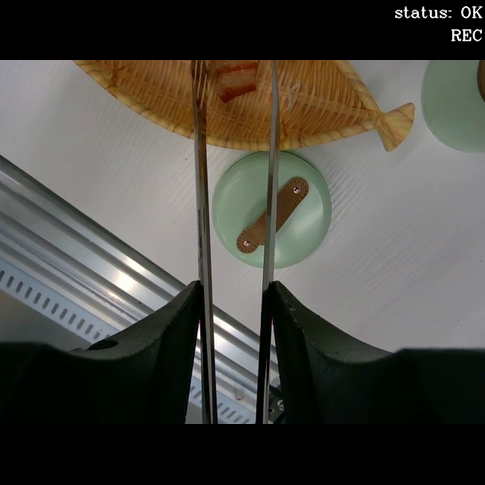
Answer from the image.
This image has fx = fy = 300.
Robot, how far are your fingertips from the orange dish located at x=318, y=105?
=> about 16.0cm
